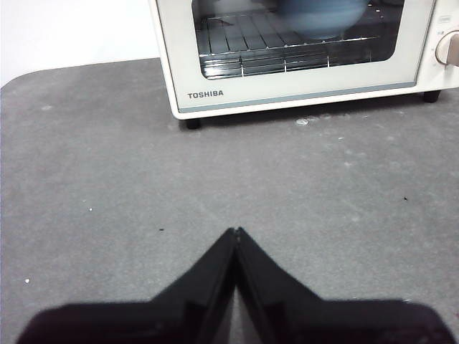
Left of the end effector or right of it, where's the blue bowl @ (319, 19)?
Right, judging by the image.

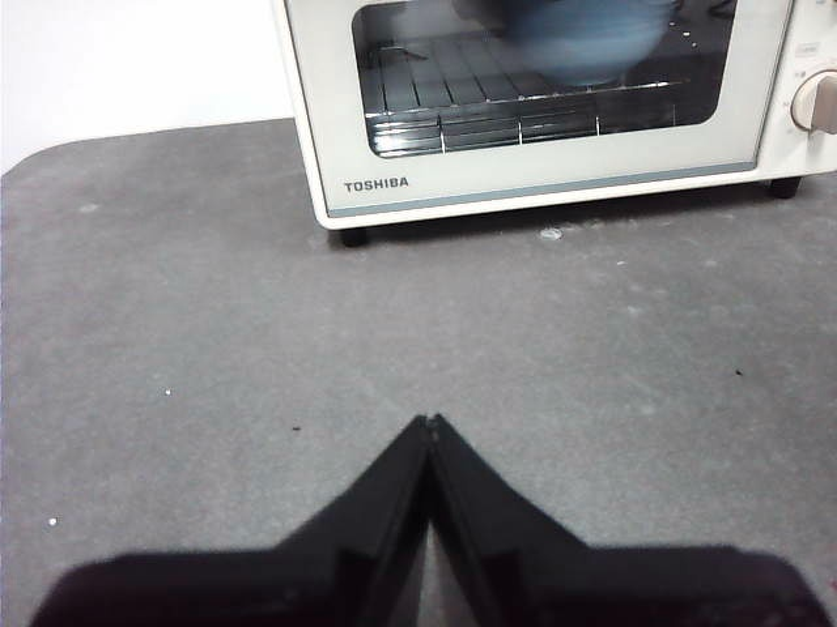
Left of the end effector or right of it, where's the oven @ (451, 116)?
Right, judging by the image.

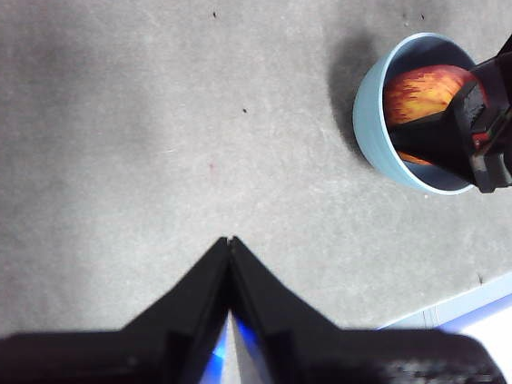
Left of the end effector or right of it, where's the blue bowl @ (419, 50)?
Right, judging by the image.

